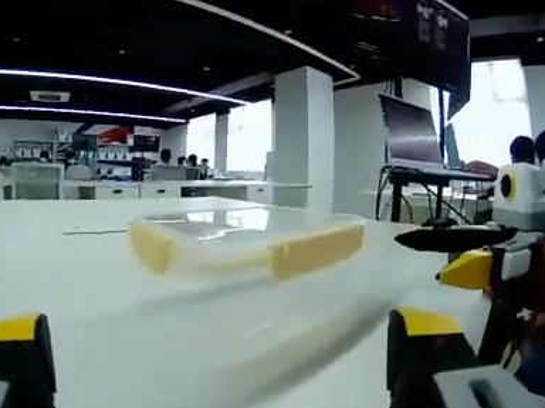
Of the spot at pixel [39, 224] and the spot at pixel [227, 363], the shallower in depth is the spot at pixel [227, 363].
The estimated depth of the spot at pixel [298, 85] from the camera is 449.9 centimetres.
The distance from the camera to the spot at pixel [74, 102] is 466.1 centimetres.
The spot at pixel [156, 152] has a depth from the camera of 525.9 centimetres.
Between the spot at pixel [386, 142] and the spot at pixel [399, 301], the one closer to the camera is the spot at pixel [399, 301].
